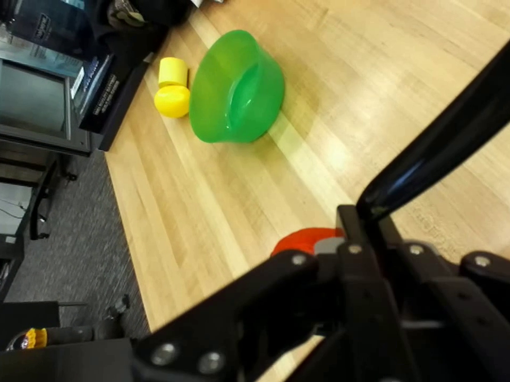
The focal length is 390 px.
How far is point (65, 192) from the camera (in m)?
4.08
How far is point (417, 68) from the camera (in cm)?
30.2
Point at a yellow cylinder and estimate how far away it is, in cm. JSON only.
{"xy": [172, 65], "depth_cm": 53.0}
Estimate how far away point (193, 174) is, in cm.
50.4
